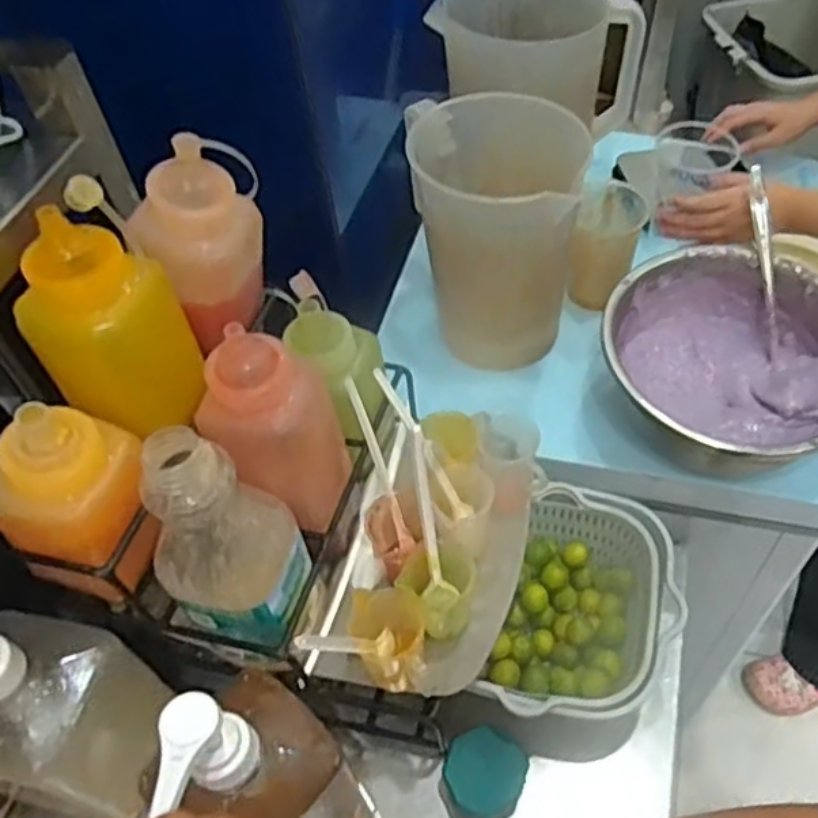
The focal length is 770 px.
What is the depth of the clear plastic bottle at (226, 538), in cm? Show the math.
Edge pixels: (187, 426), (226, 639)
Actual size ≈ 14.6 cm
Apparent size = √((226 − 187)² + (639 − 426)²) = 217 px
Depth = focal length × actual size / apparent size = 770 × 14.6 / 217 = 51.8 cm
